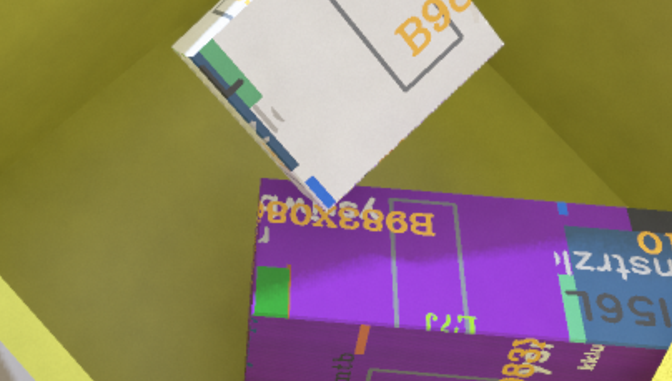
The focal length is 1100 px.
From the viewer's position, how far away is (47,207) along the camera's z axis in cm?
46.7

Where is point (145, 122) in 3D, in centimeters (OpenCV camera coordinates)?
(-8.5, -3.0, 48.5)

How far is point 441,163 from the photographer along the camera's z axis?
508 mm

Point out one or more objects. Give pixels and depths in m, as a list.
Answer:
- box (340, 42): 0.350 m

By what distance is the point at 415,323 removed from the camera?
1.157 feet

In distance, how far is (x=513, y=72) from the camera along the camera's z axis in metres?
0.51

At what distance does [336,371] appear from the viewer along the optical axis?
0.37 meters

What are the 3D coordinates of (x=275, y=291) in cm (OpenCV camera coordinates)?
(-2.0, 3.3, 35.5)

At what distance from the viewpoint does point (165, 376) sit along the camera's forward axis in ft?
1.51

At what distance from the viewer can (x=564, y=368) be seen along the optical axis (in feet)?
1.20

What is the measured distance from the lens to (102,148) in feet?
1.57
